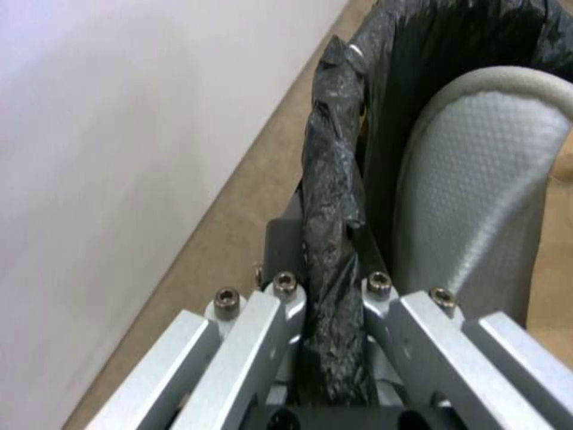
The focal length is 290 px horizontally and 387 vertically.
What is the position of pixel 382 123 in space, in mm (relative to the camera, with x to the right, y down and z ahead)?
(53, -36, 159)

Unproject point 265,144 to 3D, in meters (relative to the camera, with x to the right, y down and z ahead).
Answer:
(-0.042, -0.112, 0.646)

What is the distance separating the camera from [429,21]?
14.7 centimetres

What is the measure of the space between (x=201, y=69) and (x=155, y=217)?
174mm

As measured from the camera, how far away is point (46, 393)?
0.355 metres

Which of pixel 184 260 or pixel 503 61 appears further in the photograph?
pixel 184 260

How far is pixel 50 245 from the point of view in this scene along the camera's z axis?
0.295 metres

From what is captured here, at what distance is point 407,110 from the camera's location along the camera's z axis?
6.71 inches

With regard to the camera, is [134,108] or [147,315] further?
[147,315]

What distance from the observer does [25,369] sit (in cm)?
32.0

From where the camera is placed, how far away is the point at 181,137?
42.4 centimetres

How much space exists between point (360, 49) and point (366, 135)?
0.095 ft

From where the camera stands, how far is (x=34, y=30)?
0.724 feet

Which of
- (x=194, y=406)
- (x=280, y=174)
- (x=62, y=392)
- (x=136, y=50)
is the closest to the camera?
(x=194, y=406)

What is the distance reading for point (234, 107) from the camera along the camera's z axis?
532 mm

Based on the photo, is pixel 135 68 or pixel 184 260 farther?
pixel 184 260

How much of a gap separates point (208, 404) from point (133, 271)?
419mm

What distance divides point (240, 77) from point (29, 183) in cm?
33.9

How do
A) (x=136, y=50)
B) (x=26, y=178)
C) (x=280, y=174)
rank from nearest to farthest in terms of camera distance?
(x=26, y=178) < (x=136, y=50) < (x=280, y=174)

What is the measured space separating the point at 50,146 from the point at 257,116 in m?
0.416

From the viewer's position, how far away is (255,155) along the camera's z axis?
2.069ft

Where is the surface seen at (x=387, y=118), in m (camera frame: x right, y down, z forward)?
(0.057, -0.039, 0.162)

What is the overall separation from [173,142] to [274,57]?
297 mm
